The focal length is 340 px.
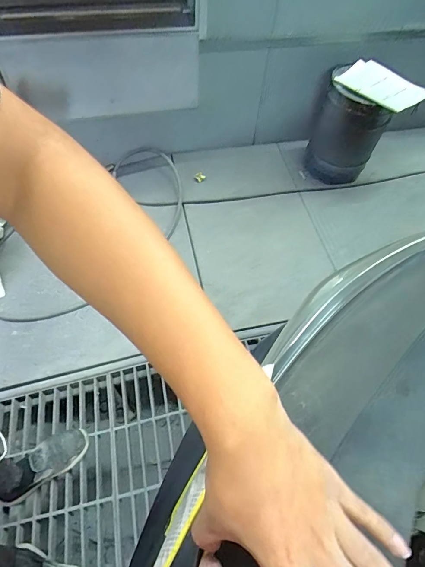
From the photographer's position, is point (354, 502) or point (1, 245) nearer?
point (354, 502)

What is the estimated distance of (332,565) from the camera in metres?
0.220

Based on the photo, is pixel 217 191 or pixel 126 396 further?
pixel 217 191

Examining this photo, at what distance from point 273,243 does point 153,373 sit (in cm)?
67.8

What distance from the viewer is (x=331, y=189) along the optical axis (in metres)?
1.482

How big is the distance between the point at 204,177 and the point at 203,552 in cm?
135.6

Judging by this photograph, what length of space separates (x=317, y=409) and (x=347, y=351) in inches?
2.37

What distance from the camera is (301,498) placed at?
0.736ft

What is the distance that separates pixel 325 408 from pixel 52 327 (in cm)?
111.5

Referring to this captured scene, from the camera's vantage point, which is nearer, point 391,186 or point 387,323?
point 387,323

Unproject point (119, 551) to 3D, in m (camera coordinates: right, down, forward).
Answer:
(-0.235, 0.676, 0.864)

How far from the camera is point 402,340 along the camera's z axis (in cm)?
32.4

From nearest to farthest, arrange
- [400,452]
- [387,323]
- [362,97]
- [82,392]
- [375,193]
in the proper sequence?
[400,452], [387,323], [82,392], [362,97], [375,193]

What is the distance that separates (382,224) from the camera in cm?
158.5

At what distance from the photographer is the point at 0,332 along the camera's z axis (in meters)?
1.206

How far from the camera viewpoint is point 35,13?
0.976 meters

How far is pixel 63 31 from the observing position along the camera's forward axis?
3.363ft

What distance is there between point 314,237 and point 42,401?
113.4 cm

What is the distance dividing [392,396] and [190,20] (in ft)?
4.318

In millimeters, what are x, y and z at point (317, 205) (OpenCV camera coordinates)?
(474, -350, 1544)

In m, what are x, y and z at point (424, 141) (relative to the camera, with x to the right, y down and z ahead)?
(1.119, -0.751, 1.809)

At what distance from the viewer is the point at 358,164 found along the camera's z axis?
4.497 ft

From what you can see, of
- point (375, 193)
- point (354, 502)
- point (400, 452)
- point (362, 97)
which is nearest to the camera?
point (354, 502)
